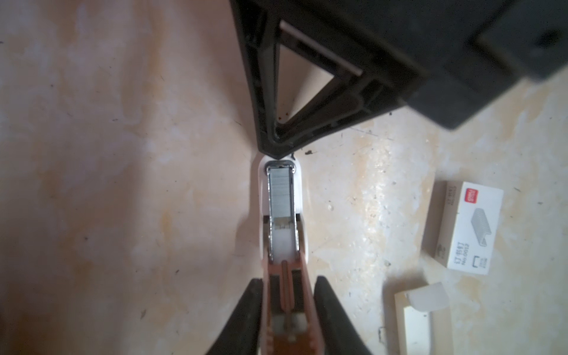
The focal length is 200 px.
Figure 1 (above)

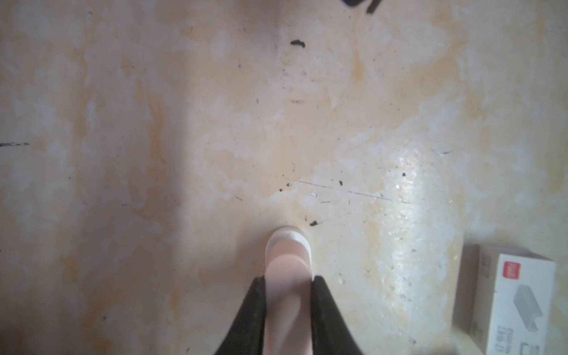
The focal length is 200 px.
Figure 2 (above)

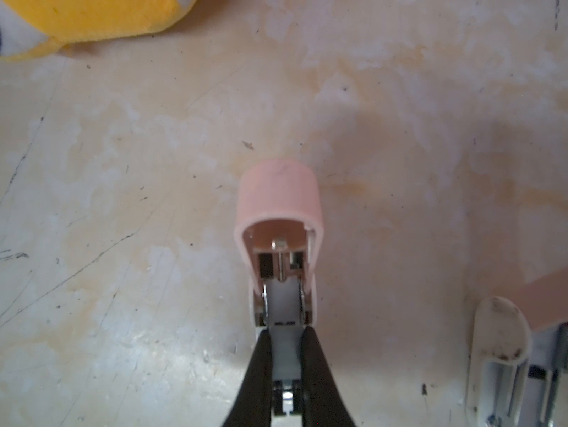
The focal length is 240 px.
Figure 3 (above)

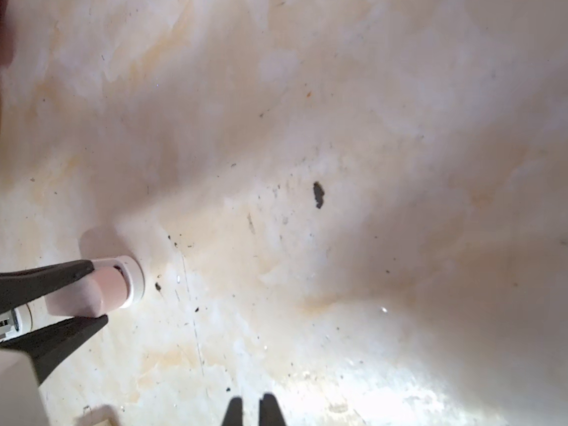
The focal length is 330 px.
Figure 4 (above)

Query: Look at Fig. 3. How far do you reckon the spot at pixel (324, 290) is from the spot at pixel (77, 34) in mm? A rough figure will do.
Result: 148 millimetres
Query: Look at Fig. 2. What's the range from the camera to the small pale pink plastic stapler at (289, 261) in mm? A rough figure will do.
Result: 90 millimetres
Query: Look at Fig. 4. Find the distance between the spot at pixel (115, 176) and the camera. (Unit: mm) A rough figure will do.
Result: 183 millimetres
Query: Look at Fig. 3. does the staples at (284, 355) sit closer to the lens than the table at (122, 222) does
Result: Yes
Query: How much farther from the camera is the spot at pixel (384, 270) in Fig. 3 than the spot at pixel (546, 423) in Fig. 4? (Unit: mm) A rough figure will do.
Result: 23 millimetres
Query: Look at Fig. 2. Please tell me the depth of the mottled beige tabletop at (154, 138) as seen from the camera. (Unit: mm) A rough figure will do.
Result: 128 millimetres
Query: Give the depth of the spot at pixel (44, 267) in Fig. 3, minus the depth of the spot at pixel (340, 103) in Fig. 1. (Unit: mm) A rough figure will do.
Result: 36 millimetres
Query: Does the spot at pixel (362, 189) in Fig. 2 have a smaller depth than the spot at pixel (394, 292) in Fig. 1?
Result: Yes
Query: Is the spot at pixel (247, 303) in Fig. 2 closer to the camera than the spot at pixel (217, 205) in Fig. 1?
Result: Yes
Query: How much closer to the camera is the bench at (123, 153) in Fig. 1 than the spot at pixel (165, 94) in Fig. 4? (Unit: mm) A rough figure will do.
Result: 33 millimetres
